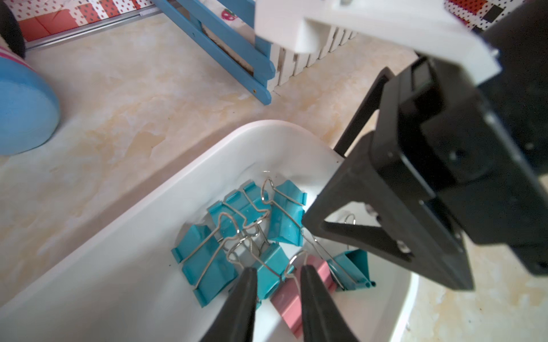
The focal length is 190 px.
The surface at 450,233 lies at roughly 6.7 cm from the camera.
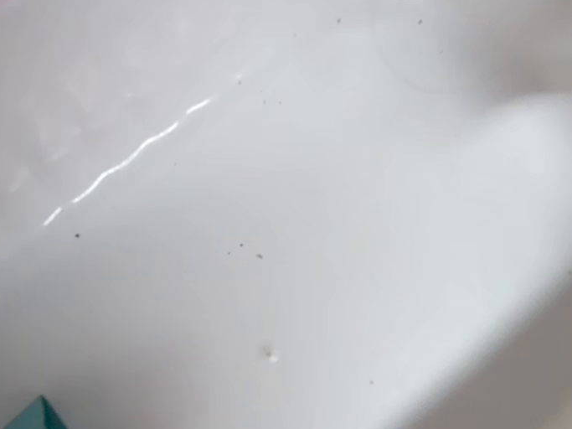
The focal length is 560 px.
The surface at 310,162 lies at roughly 16.8 cm from the camera.
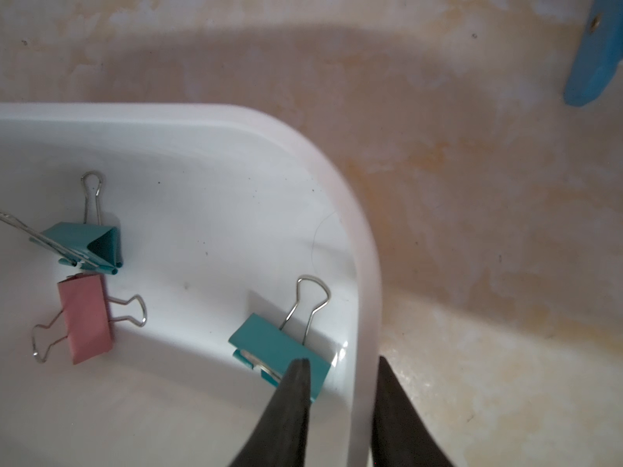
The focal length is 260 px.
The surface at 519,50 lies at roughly 10.6 cm from the camera.
